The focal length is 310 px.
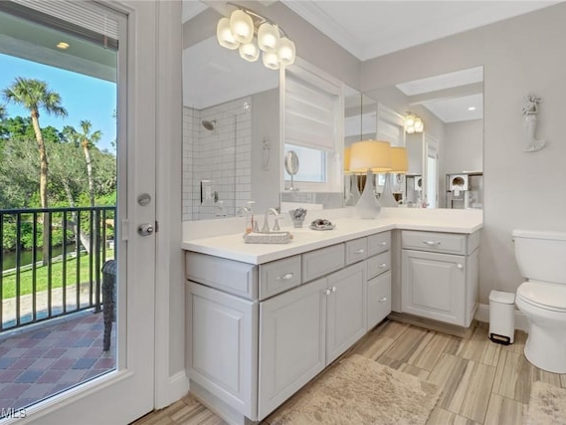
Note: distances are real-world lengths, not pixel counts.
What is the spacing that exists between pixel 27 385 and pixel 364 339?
1971 mm

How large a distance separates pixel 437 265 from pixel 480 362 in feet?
2.19

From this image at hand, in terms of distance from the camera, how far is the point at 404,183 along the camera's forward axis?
301 centimetres

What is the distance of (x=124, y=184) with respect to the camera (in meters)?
1.40

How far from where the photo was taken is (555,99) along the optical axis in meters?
2.30

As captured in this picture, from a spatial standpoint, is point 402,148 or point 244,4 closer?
point 244,4

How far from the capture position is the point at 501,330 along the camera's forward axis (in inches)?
89.4

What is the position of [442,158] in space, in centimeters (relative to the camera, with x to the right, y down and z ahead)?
(143, -48, 282)

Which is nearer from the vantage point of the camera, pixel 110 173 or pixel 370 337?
pixel 110 173

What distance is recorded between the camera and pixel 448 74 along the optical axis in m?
2.74

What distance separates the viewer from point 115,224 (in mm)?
1401

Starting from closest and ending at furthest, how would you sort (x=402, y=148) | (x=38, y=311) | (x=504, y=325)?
(x=38, y=311)
(x=504, y=325)
(x=402, y=148)

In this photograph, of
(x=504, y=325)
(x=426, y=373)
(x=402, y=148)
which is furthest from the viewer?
(x=402, y=148)

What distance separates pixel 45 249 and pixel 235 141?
3.63 feet

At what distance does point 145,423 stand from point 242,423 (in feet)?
1.51

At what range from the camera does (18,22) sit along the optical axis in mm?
1133

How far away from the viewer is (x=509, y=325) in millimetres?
2254

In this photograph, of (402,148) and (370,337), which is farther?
(402,148)

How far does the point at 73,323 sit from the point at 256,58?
5.94ft

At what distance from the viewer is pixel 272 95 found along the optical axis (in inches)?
85.5

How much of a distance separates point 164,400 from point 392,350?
148 centimetres

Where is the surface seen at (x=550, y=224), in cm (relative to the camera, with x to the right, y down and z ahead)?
(197, 9, 233)

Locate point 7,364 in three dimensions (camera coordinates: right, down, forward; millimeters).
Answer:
(-1040, 574, 1142)
